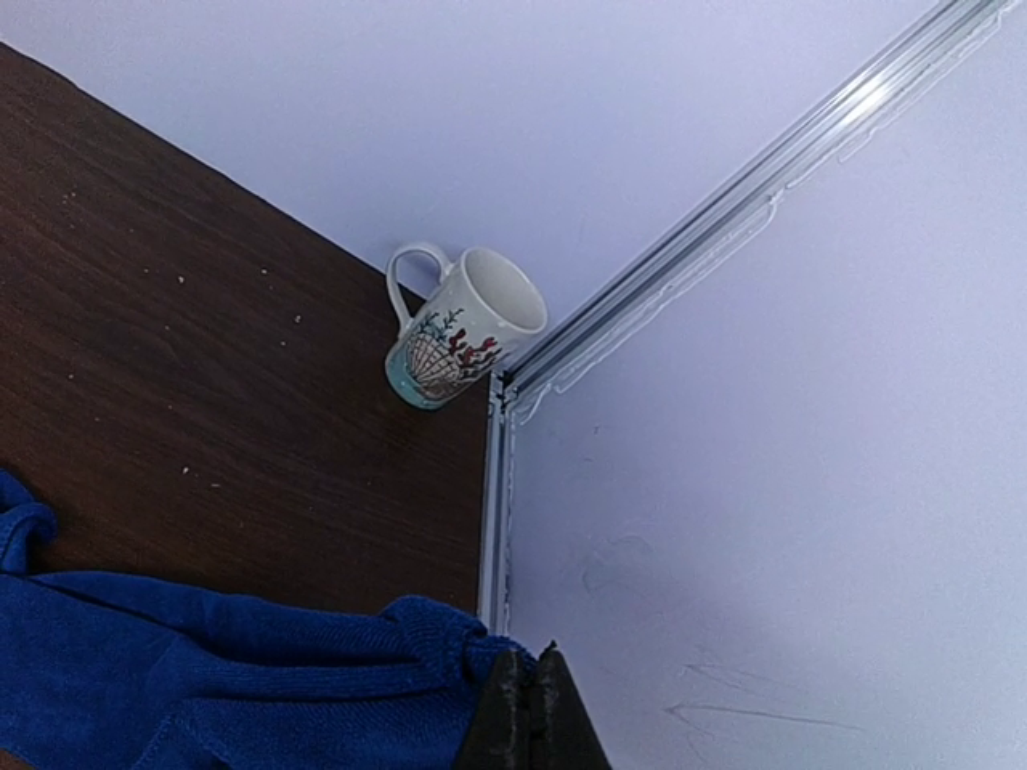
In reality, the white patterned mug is 13.4 cm wide.
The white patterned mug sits 41.7 cm from the camera.
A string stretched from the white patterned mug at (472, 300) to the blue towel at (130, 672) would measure 34.2 cm.
